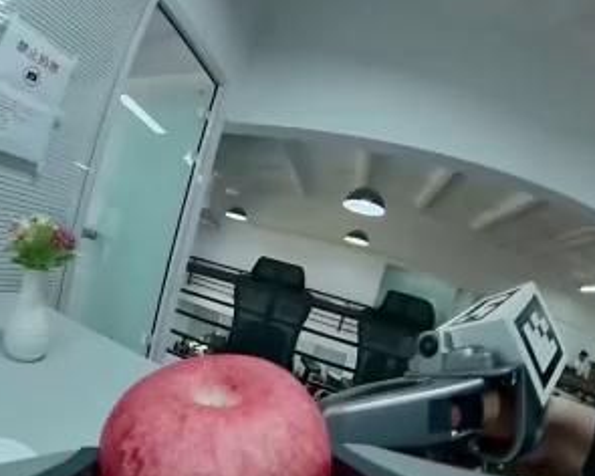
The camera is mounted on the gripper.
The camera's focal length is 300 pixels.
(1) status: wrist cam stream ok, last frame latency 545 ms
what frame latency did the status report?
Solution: The reported frame latency was 545 ms.
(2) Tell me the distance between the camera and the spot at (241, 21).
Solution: 7.4 ft
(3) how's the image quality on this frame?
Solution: It's a bit soft and hazy with a cool green-blue tint, but the main objects are still easy to make out.
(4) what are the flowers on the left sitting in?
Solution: The flowers are in a white vase on the white table.
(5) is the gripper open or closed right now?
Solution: It's open partway, with its jaws spread around the apple.
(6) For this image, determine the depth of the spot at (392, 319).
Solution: 5.8 ft
